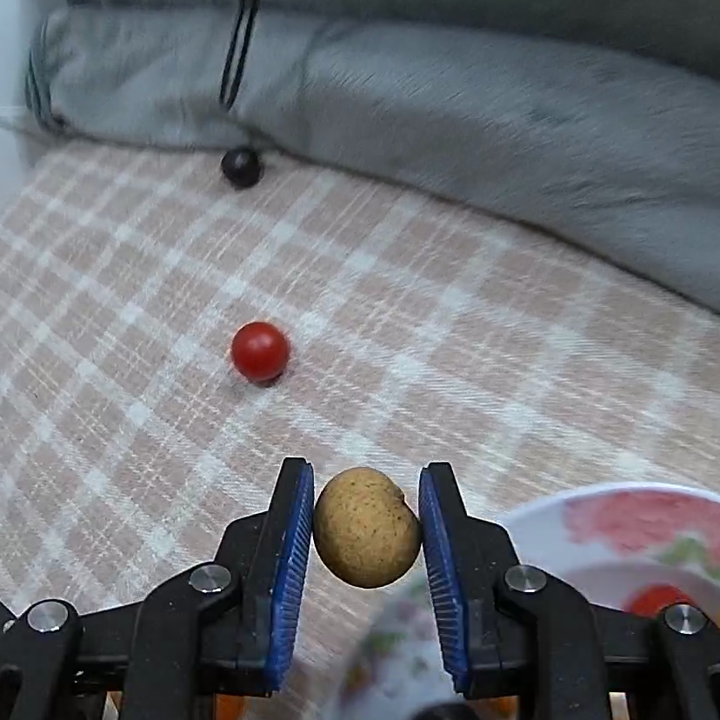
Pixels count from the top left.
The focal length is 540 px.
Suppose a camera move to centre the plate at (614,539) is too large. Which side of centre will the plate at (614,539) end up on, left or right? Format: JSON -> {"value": "left"}
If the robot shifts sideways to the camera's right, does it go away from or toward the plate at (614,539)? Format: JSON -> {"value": "toward"}
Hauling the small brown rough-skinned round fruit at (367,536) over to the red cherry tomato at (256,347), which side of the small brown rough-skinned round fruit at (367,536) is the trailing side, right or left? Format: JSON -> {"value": "right"}
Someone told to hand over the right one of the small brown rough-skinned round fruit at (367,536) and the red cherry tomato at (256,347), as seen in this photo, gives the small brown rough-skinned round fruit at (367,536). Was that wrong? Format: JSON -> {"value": "no"}
